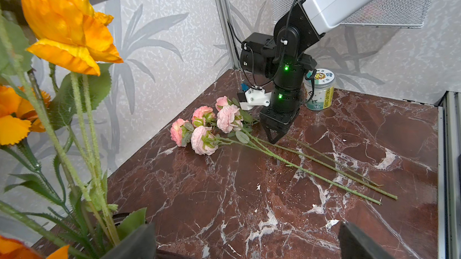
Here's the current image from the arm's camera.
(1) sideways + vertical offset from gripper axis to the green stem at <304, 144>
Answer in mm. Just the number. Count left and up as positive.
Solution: (-146, -164)
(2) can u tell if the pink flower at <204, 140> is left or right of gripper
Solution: left
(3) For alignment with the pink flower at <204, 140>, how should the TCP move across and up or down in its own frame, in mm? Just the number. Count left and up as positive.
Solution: (113, -168)
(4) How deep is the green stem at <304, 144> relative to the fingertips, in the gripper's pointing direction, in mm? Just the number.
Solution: 342
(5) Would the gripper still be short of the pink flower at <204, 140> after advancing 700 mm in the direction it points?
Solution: no
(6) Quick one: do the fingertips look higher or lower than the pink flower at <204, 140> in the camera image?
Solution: lower
